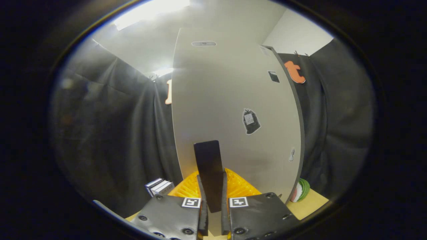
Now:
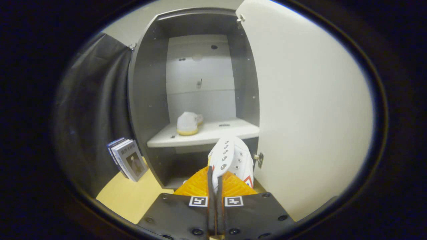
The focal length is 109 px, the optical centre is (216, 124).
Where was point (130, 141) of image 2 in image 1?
[168, 183]
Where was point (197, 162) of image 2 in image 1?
hidden
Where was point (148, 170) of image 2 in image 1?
hidden
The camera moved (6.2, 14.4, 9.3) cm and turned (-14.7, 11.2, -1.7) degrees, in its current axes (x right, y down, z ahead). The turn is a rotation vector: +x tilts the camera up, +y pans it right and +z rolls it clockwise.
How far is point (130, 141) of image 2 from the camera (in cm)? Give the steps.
Same point in image 1: (168, 183)
Lens distortion: too large to triangulate
Depth by eye ≈ 44.0 cm
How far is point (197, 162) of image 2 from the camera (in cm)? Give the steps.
Same point in image 1: hidden, so can't triangulate
Depth by eye ≈ 47.5 cm
